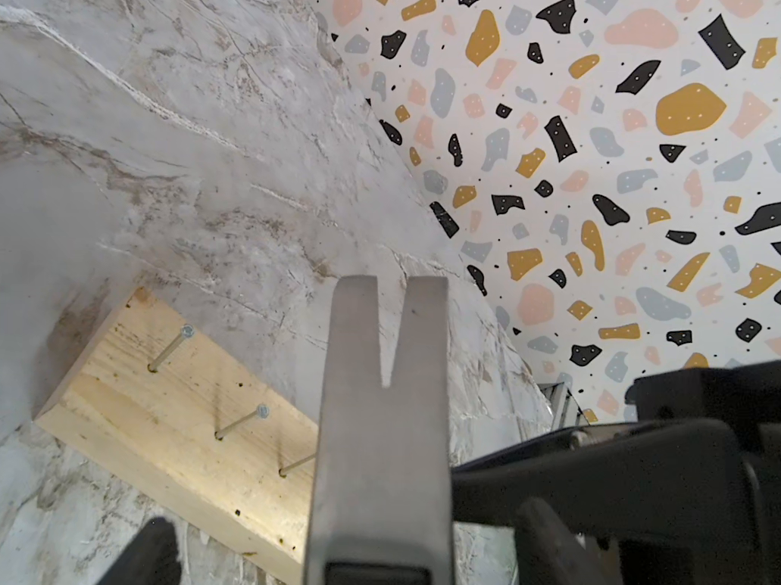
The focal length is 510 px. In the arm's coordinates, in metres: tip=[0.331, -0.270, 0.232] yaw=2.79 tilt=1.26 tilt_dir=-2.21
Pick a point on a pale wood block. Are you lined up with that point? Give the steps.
Pale wood block: at (142, 418)
Spot straight below the gripper: (329, 539)
Offset right in the image ≈ 0.028 m, ignoring height (the point only appears left of the landing spot because of the viewpoint)
Offset up in the image ≈ 0.081 m
Image right, in the arm's axes = (cos(yaw), sin(yaw)) = (cos(2.79), sin(2.79)) = (-0.939, 0.344)
Image up, in the arm's axes = (-sin(yaw), cos(yaw)) = (-0.344, -0.939)
Move = offset right * image right + offset up * image up = 0.028 * (-0.939, 0.344) + 0.081 * (-0.344, -0.939) = (-0.054, -0.066) m
Goal = tip + move = (0.331, -0.270) + (-0.054, -0.066) = (0.277, -0.336) m
Distance to move = sqrt((-0.054)^2 + (-0.066)^2) = 0.085 m
Lined up (within 0.02 m)? 0.085 >= 0.02, so no
